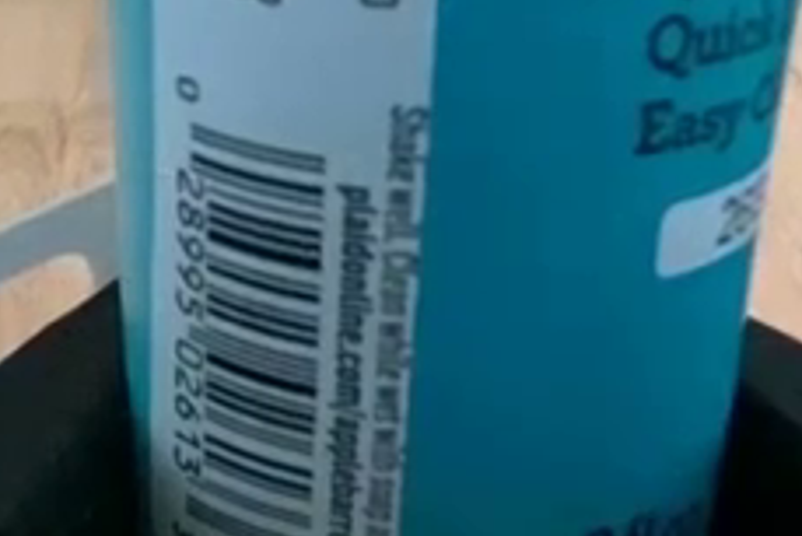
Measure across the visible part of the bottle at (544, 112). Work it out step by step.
True span ≈ 4.2 cm
Opposite edges: (117, 112), (775, 112)
Span in the image = 775 - 117 = 658 px
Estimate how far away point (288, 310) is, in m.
0.067
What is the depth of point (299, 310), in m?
0.067
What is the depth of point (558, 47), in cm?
6.1
